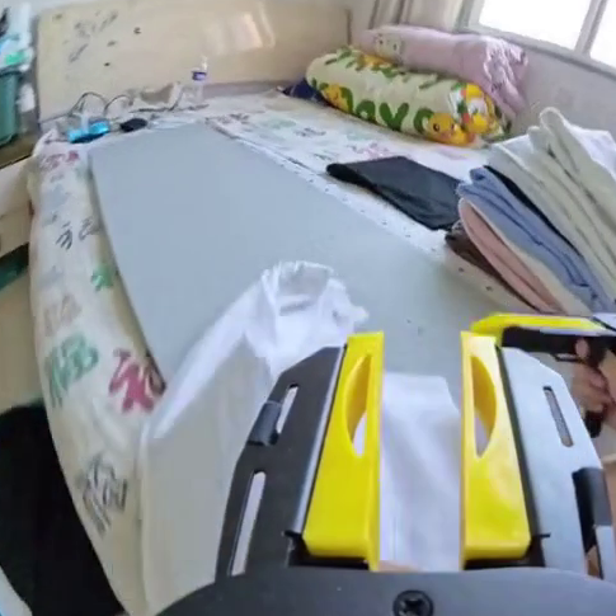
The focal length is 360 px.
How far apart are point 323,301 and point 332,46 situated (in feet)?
9.40

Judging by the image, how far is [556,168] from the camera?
556 millimetres

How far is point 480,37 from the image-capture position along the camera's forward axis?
54.53 inches

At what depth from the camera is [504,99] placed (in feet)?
5.18

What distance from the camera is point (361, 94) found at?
175.4 centimetres

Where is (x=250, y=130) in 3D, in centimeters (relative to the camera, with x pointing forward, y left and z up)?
(147.8, 28.3, 75.8)

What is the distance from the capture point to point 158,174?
1047mm

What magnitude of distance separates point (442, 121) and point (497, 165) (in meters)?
1.06

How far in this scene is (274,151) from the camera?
123.4 centimetres

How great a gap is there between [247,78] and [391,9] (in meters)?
1.13

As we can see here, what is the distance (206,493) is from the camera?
34.2 cm

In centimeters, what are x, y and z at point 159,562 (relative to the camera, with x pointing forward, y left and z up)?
(29.1, 16.3, -23.6)

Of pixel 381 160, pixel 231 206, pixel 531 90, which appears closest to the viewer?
pixel 231 206

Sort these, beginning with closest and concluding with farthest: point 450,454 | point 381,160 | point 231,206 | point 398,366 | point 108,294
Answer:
point 450,454, point 398,366, point 108,294, point 231,206, point 381,160

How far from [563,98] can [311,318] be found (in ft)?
6.84

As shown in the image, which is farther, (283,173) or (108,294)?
(283,173)

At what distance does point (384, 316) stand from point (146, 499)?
0.41 meters

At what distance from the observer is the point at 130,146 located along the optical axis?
131.1 centimetres

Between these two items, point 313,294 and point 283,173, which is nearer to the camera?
point 313,294

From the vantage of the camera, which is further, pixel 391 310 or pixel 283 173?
pixel 283 173

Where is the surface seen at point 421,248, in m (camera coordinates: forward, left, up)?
(0.716, -0.232, 0.128)

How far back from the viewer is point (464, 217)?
70.8 centimetres

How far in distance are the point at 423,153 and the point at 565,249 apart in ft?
3.27
